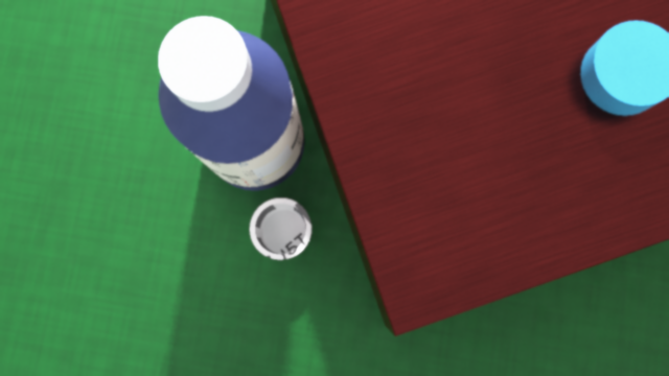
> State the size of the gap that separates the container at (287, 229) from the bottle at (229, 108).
1 cm.
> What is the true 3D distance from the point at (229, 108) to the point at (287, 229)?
12 cm.
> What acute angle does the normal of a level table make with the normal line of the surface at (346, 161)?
0°.
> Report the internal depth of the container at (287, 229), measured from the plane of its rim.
2 cm.
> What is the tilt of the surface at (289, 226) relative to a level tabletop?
0°.
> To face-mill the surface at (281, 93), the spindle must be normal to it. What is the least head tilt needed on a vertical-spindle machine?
63°.
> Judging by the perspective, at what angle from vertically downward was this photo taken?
8°.
